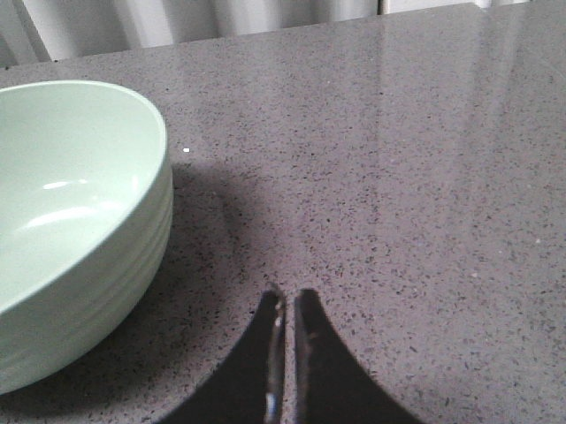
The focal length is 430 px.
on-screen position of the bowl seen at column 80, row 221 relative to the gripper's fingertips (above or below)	above
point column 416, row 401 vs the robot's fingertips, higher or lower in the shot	lower
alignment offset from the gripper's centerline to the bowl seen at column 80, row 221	left: 13.9 cm; down: 4.5 cm
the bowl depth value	29.7 cm
